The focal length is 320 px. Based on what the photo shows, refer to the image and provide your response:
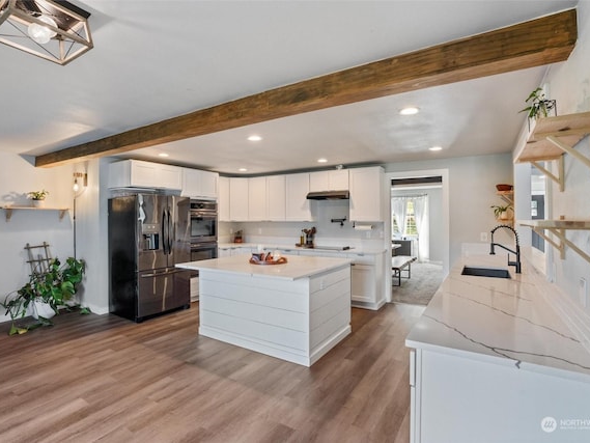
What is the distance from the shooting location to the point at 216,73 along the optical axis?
197 centimetres

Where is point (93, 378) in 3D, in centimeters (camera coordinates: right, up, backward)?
(-173, -135, -268)

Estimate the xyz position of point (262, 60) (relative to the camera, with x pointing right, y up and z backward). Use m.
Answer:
(-0.19, 0.93, -1.82)

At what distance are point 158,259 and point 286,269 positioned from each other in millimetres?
2225

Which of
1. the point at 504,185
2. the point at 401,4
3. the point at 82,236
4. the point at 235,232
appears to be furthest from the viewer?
the point at 235,232

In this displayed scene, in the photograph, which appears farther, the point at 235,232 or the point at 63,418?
the point at 235,232

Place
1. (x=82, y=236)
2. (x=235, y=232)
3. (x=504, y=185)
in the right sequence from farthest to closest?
(x=235, y=232)
(x=82, y=236)
(x=504, y=185)

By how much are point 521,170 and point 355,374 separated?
2.97 m

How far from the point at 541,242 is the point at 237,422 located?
431 centimetres

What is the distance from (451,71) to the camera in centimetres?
164

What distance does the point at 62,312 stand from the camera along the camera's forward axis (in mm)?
4549

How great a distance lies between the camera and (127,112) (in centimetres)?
266

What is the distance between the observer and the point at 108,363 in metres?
2.96

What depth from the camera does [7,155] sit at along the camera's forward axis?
13.8ft

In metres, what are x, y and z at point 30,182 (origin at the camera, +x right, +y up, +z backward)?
(-3.78, 0.56, -4.44)

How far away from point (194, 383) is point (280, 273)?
3.76 feet

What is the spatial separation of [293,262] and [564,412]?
2.63m

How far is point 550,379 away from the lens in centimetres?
112

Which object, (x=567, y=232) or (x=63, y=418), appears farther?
(x=63, y=418)

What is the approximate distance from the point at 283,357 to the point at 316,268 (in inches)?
36.0

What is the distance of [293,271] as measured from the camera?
2.97m

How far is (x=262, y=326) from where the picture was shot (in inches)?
127
